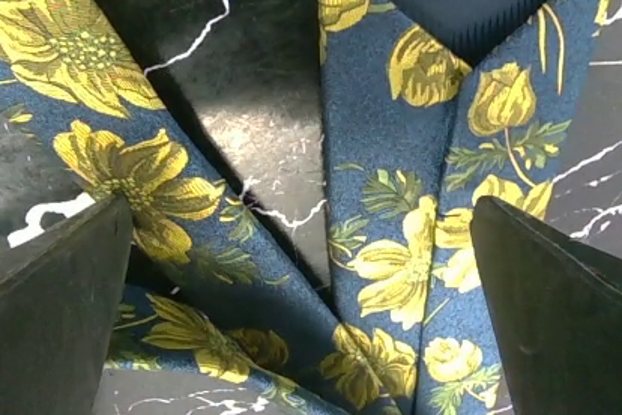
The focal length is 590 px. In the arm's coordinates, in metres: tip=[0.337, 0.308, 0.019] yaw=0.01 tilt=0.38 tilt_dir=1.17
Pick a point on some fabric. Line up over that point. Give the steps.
Fabric: at (458, 26)
Where the gripper would land: (294, 184)
Error right in the picture ≈ 0.040 m
Error up in the picture ≈ 0.043 m
Picture right, in the arm's axes = (cos(yaw), sin(yaw)) = (cos(0.01), sin(0.01)) = (1.000, 0.010)
Picture up, in the arm's axes = (-sin(yaw), cos(yaw)) = (-0.010, 1.000)
Move = error right * picture right + error up * picture up = 0.040 * (1.000, 0.010) + 0.043 * (-0.010, 1.000) = (0.040, 0.043) m
New position = tip + move = (0.337, 0.308) + (0.040, 0.043) = (0.377, 0.351) m
Length of the move = sqrt(0.040^2 + 0.043^2) = 0.059 m
Lined up before the move (within 0.02 m)? 0.059 >= 0.02, so no
